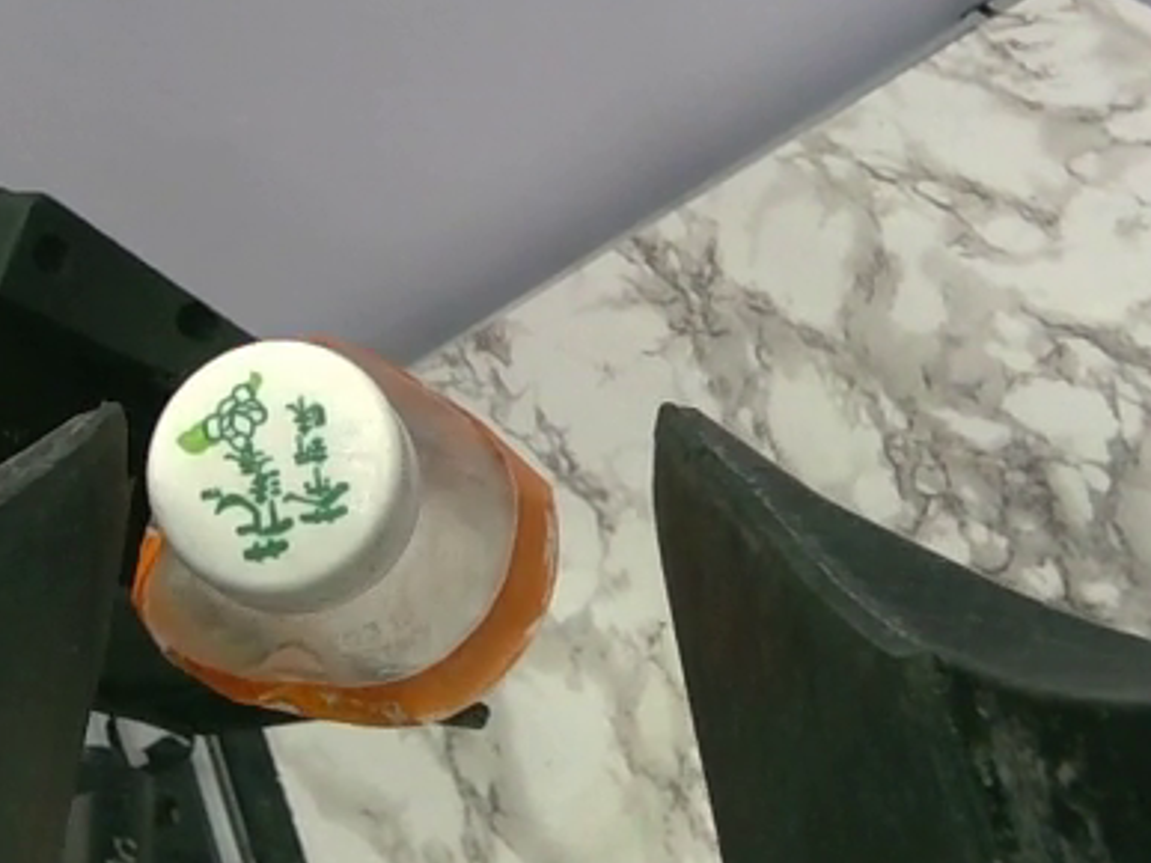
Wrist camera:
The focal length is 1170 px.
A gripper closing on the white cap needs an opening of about 1.1 inches.
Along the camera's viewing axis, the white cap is 5.0 inches out.
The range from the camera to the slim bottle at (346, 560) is 4.9 inches.
